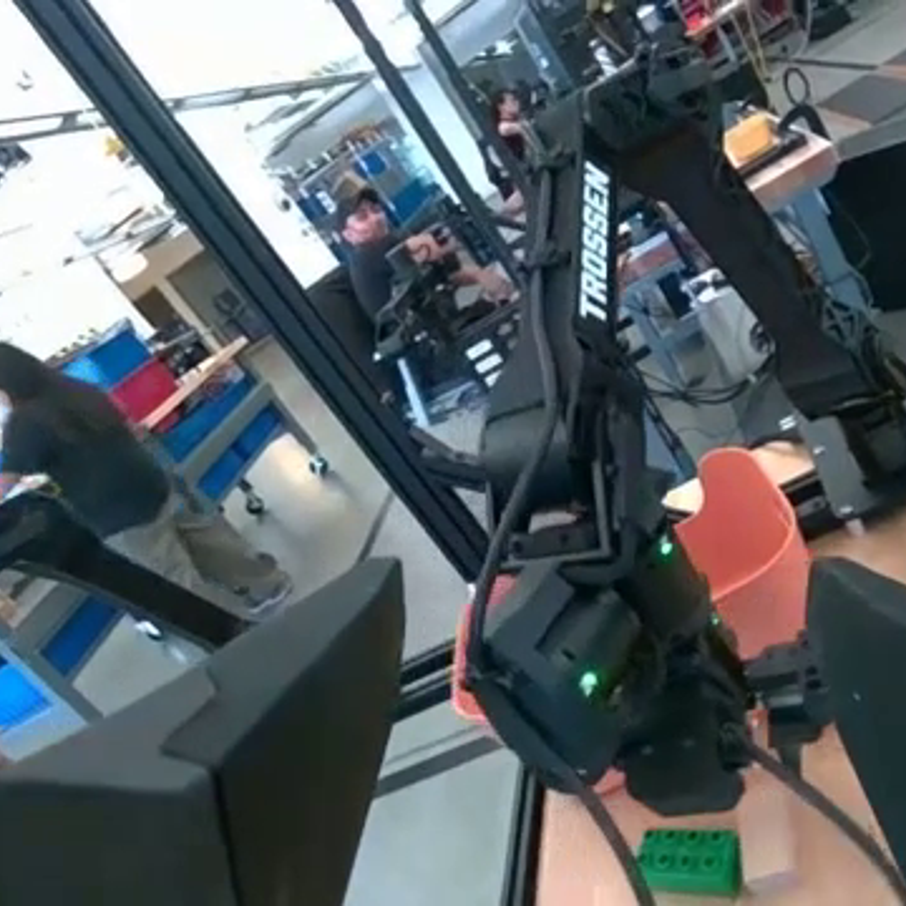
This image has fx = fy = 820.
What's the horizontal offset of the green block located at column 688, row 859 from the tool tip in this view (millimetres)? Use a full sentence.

The side offset from the fingertips to the green block located at column 688, row 859 works out to 76mm right.

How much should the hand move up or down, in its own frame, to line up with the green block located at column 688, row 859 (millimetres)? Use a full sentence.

For the arm to point straight at the green block located at column 688, row 859, its up/down shift in gripper coordinates is 344mm down.

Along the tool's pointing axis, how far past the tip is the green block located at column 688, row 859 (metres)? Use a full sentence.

In the gripper's forward direction, the gap from the tips to the green block located at column 688, row 859 measures 0.272m.

